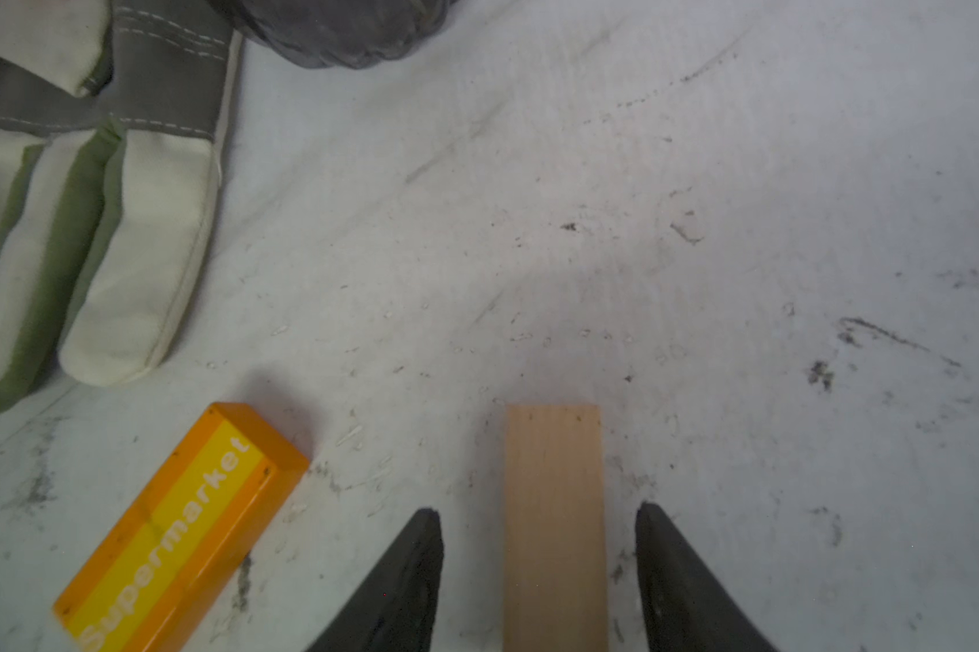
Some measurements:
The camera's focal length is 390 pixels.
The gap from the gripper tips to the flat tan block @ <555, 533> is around 0.7 centimetres.
